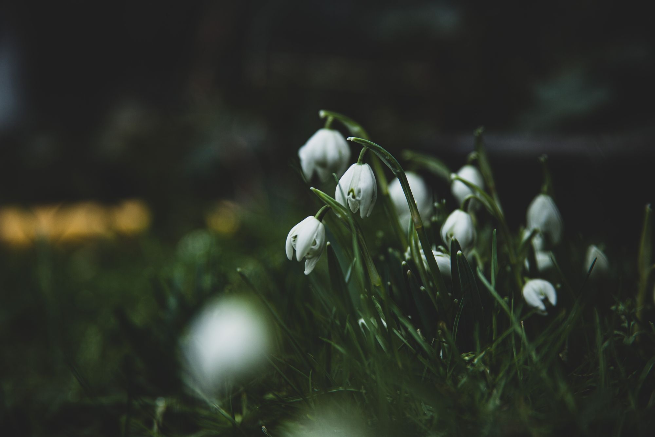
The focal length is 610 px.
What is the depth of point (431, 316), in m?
0.245
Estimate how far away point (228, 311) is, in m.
0.323
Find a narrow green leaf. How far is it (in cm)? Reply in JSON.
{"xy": [494, 259], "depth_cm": 24.5}
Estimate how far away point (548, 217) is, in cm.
26.1
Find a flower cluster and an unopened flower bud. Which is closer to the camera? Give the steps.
Flower cluster: at (453, 226), depth ≈ 24.9 cm
Unopened flower bud: at (306, 242), depth ≈ 22.6 cm
Comparison: 22.6 < 24.9
Answer: unopened flower bud
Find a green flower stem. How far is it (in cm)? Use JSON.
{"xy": [412, 211], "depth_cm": 23.5}
